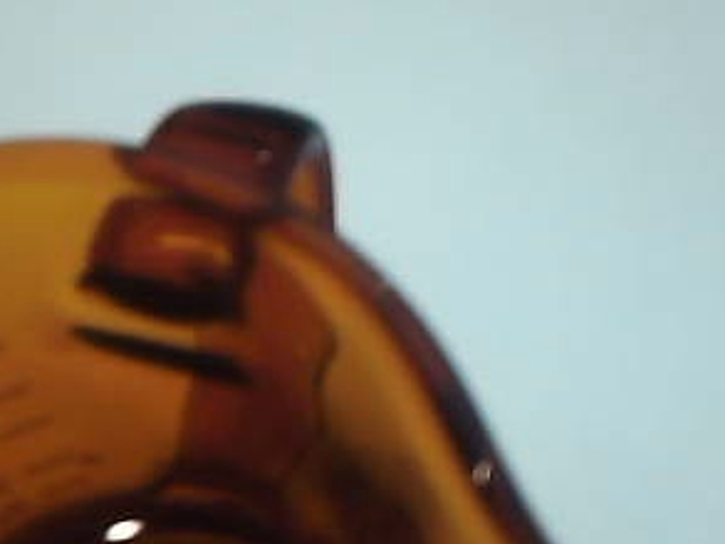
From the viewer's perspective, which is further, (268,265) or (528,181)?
(528,181)

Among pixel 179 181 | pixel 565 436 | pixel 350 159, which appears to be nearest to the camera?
pixel 179 181

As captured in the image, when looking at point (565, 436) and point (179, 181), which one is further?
point (565, 436)

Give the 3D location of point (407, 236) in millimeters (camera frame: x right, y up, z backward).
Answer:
(6, 5, -142)

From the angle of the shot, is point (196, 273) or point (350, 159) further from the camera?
point (350, 159)

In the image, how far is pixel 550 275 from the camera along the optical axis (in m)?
0.138

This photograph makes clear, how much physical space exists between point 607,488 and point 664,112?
0.175 feet

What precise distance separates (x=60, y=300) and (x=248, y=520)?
0.114 feet

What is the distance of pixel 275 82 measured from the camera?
157 millimetres

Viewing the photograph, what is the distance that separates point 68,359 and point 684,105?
0.096m

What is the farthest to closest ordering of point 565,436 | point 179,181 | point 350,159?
point 350,159 > point 565,436 > point 179,181

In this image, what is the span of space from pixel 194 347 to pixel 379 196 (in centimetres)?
6.4

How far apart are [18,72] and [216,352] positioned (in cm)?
9.2

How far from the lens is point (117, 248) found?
0.079 meters

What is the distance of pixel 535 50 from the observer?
0.518ft

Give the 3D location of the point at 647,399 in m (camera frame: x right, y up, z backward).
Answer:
(0.031, -0.014, -0.129)

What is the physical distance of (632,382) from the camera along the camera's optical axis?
13.0 cm

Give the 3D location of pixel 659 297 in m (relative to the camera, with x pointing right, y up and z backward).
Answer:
(0.035, -0.003, -0.136)

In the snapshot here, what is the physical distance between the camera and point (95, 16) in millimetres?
167

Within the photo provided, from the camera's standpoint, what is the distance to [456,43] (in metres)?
0.159

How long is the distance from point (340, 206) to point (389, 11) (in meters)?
0.035

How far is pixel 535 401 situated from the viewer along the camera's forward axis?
0.129 metres

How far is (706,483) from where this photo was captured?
0.404ft
